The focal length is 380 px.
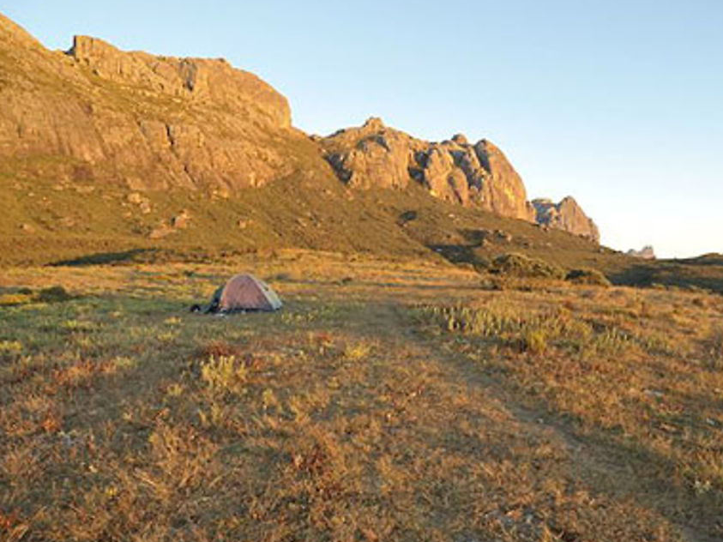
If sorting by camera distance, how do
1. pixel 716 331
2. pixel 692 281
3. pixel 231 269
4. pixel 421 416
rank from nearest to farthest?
pixel 421 416 → pixel 716 331 → pixel 231 269 → pixel 692 281

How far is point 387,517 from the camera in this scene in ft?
12.2

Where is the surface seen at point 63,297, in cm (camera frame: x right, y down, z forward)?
(-1461, 133, 1944)

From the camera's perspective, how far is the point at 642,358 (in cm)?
876

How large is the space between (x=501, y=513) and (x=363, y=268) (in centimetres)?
3380

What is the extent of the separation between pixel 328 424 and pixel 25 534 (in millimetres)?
3241

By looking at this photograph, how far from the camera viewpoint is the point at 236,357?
8.36 metres

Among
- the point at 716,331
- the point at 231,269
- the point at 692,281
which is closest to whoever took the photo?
the point at 716,331

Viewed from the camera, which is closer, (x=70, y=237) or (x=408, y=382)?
(x=408, y=382)

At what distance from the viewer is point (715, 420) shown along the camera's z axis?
19.0ft

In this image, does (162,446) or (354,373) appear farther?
(354,373)

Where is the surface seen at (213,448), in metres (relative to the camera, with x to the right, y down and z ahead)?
(-1.88, 2.28, 4.92)

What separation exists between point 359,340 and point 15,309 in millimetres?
15027

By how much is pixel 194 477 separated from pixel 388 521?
2262 mm

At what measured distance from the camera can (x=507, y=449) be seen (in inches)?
195

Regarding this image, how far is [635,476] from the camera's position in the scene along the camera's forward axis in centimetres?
440

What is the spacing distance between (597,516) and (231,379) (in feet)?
19.4

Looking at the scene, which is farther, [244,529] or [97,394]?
[97,394]

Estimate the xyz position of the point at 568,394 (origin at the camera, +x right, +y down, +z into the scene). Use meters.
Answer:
(3.74, 2.23, 6.61)

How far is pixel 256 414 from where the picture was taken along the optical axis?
19.2 ft

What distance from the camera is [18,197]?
81808mm

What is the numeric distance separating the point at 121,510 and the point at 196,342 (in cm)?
667

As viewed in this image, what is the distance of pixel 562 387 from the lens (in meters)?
6.93
